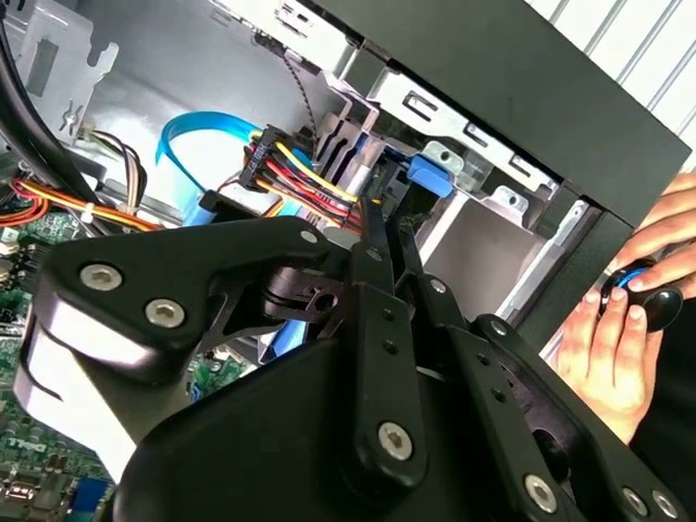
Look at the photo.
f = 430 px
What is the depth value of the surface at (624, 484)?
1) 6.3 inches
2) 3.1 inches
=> 2
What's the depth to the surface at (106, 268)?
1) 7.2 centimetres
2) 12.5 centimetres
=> 1
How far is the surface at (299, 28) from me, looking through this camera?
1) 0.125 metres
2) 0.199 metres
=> 1
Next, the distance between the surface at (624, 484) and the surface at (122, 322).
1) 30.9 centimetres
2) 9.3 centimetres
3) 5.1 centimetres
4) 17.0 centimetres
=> 2
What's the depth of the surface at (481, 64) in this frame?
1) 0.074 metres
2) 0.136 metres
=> 2
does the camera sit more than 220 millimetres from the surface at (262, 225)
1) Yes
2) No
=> 2
